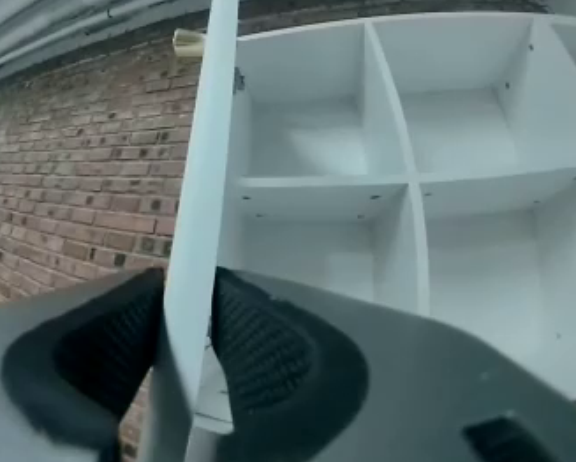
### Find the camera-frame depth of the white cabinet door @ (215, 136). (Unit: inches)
4.0

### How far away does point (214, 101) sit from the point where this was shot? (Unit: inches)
4.0

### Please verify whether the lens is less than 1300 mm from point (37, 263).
yes

